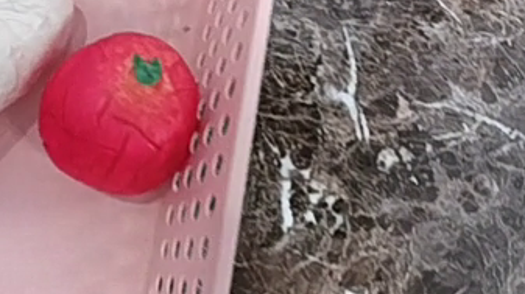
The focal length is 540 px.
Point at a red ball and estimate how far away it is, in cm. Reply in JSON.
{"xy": [120, 105], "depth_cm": 18.3}
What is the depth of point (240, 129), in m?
0.180
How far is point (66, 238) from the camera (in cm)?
22.5
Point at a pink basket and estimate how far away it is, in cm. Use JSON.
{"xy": [10, 283], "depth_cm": 21.0}
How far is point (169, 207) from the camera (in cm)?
23.0
